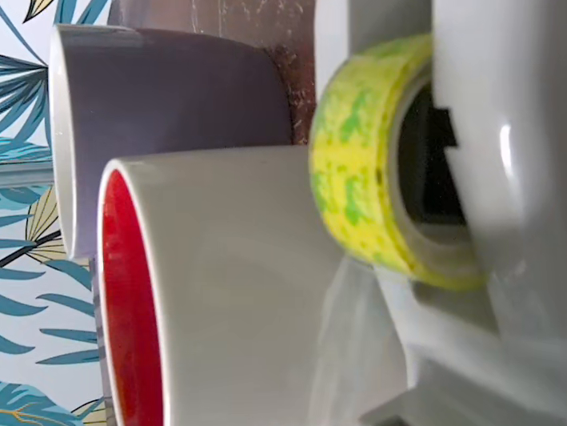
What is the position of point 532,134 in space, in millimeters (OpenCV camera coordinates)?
(33, -10, 71)

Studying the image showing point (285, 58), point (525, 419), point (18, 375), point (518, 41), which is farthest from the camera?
point (18, 375)

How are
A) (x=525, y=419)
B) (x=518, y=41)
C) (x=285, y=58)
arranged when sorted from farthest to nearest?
(x=285, y=58) > (x=525, y=419) > (x=518, y=41)

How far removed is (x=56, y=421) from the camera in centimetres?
87.4

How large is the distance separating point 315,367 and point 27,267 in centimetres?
89.7

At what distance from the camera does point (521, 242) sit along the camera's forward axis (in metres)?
0.078

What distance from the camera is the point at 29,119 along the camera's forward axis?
30.90 inches

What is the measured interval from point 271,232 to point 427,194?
0.049 m

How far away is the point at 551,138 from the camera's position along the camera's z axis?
71mm

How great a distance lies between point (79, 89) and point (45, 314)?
2.672 feet

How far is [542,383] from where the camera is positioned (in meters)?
0.090

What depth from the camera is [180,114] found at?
198 millimetres

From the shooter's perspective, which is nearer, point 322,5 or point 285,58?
point 322,5

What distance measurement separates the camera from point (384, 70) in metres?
0.083

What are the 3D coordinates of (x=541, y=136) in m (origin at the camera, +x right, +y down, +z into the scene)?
(0.034, -0.010, 0.071)

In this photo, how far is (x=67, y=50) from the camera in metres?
0.188

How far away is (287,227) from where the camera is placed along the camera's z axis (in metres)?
0.129

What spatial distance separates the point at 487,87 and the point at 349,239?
0.034m

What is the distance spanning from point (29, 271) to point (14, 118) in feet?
0.859

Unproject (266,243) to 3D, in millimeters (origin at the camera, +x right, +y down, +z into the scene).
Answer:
(-4, 6, 125)

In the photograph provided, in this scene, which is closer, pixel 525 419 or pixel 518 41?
pixel 518 41

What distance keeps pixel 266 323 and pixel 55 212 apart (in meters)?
0.921

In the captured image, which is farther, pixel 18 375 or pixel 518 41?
pixel 18 375
